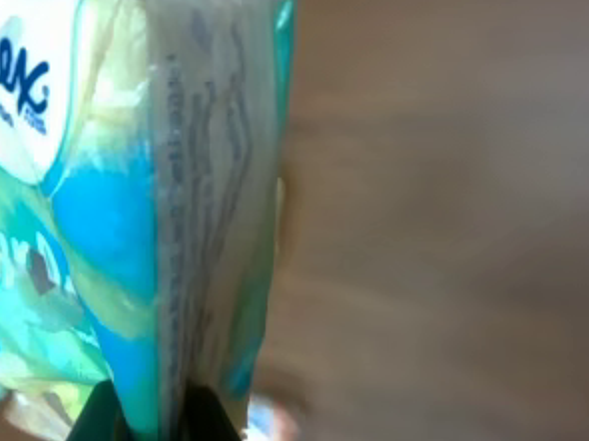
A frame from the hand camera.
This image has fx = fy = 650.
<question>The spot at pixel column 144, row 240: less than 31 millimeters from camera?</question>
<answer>no</answer>
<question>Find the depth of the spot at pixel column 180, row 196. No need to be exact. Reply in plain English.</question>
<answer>The spot at pixel column 180, row 196 sits about 70 millimeters away.</answer>
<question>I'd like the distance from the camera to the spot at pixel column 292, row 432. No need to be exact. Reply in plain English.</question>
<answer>The depth is 393 millimeters.</answer>
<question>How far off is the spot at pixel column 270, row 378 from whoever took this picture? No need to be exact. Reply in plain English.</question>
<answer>Somewhere near 397 millimeters.</answer>
